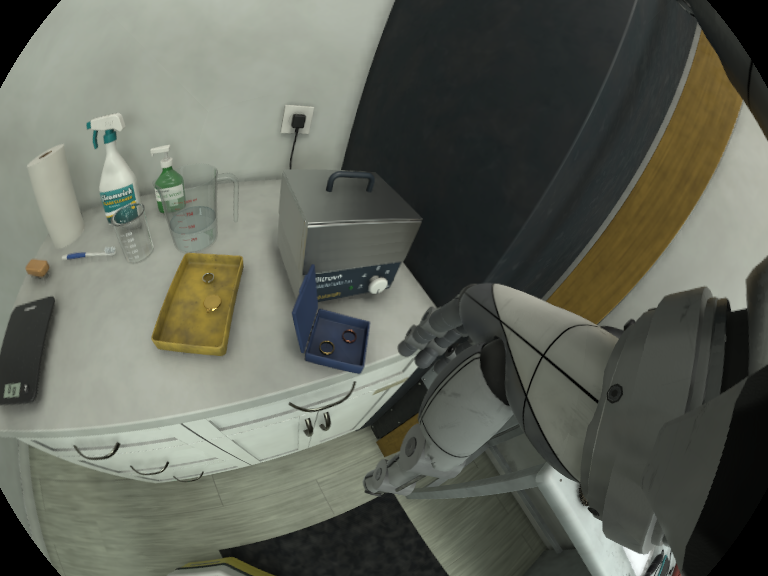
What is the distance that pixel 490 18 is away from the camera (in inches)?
9.66

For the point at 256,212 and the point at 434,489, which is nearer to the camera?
the point at 256,212

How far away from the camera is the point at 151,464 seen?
0.376m

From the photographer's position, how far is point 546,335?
0.204 ft

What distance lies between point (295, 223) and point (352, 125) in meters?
0.526

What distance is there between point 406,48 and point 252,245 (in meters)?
0.571

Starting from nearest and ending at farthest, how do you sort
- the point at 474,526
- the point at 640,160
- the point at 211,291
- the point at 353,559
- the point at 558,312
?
the point at 558,312
the point at 211,291
the point at 640,160
the point at 353,559
the point at 474,526

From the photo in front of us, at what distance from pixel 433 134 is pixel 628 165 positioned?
51.9 centimetres

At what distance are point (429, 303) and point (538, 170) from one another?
32.3 cm

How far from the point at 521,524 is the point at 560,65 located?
71.78 inches

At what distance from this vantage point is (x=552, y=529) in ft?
2.497

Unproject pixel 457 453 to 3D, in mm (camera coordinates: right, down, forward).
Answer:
(27, 61, 80)

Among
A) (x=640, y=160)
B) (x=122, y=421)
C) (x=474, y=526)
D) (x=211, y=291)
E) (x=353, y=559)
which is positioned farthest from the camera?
(x=474, y=526)

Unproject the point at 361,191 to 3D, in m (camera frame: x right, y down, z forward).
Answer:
(-0.036, -0.155, 0.398)

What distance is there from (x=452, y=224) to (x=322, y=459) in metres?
1.095

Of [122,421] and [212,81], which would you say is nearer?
[122,421]

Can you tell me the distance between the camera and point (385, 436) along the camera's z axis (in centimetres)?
99.3

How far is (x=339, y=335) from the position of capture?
40.1 centimetres

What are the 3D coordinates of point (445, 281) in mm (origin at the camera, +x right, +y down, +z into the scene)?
(117, -12, 489)

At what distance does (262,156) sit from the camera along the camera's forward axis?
0.622m

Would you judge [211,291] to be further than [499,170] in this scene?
Yes

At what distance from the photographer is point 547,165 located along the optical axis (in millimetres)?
277

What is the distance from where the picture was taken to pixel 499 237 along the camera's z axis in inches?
14.60
